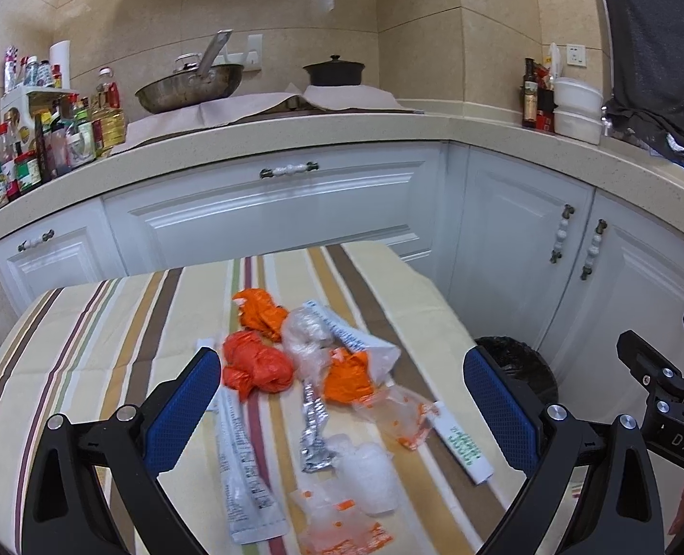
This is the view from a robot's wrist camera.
Prompt: Where along the depth axis is the black-lined bin, counting from the camera? (Unit: mm) Roughly is fine. Just the number. If it isn't there, say 'none'.
Response: 582

Prompt: I'm checking: the long flat sachet at pixel (241, 471) further than 80 mm from the camera? Return a boolean. If it isn't there, say 'none'.
Response: true

Prompt: What is the depth value of the white printed pouch at pixel (361, 341)? (Unit: mm) Roughly is fine. Just the number. If it isn't there, say 'none'.
Response: 276

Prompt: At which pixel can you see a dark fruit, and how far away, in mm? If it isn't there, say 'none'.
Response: none

